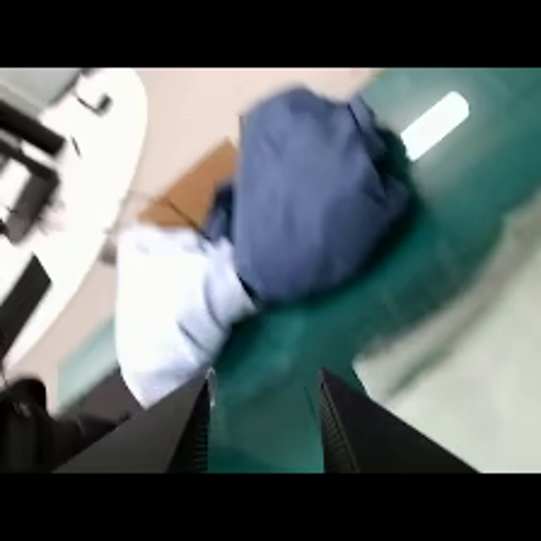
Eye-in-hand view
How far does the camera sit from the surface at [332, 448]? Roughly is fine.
14 cm
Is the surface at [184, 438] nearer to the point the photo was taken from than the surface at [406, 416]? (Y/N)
Y
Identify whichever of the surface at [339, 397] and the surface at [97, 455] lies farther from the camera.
The surface at [339, 397]
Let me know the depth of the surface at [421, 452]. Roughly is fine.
11 cm
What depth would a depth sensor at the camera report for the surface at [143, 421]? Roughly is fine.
13 cm
